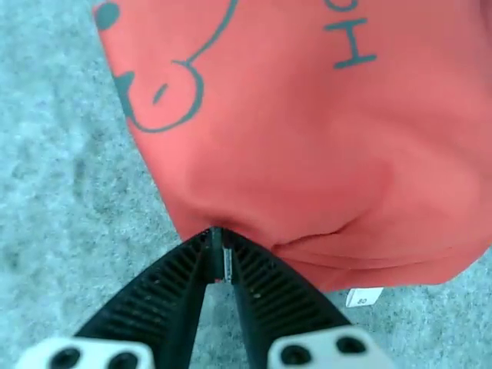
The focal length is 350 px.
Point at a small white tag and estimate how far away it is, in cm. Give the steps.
Pixel: (359, 296)
Opposite edges: (346, 298), (378, 296)
Size in pixels = sqrt((378 - 346)**2 + (298 - 296)**2) = 32 px
Actual size ~ 1.7 cm
Distance from the camera = focal length * actual size / size in pixels = 350 * 1.7 / 32 = 18.6 cm
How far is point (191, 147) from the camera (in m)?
0.139
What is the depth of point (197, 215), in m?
0.141
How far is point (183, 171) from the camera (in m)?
0.139
